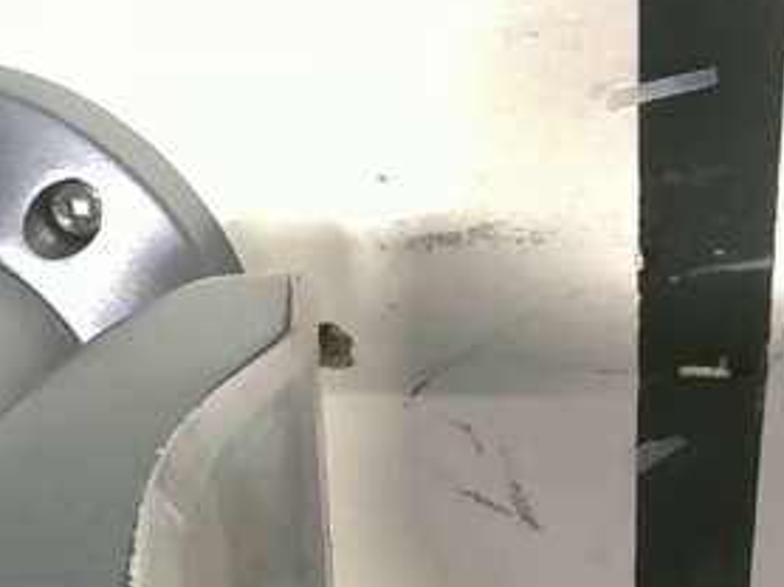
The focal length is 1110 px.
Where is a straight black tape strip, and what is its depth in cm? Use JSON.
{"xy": [714, 249], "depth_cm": 17.2}
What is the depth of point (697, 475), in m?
0.192
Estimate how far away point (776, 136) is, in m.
0.162
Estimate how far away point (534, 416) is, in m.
0.195
